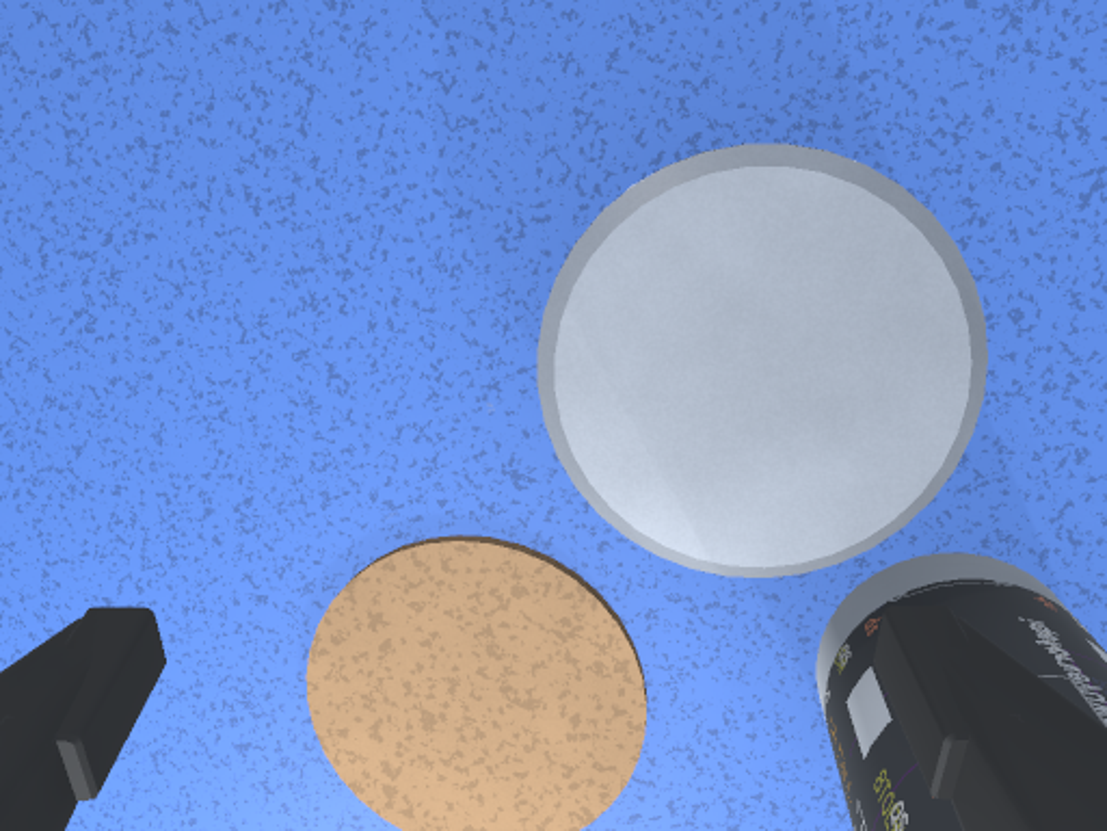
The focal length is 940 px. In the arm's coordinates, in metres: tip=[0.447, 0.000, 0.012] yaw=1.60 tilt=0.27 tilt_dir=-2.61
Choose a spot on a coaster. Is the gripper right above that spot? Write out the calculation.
Coaster: at (476, 689)
Going straight down, the gripper lands at: (586, 452)
Offset right in the image ≈ -0.031 m
Offset up in the image ≈ -0.072 m
Image right, in the arm's axes = (cos(yaw), sin(yaw)) = (cos(1.60), sin(1.60)) = (-0.029, 1.000)
Image up, in the arm's axes = (-sin(yaw), cos(yaw)) = (-1.000, -0.029)
Move = offset right * image right + offset up * image up = -0.031 * (-0.029, 1.000) + (-0.072) * (-1.000, -0.029) = (0.073, -0.029) m
Goal = tip + move = (0.447, 0.000) + (0.073, -0.029) = (0.520, -0.029) m
Length of the move = sqrt(0.073^2 + (-0.029)^2) = 0.079 m
Lined up (within 0.02 m)? 0.079 >= 0.02, so no
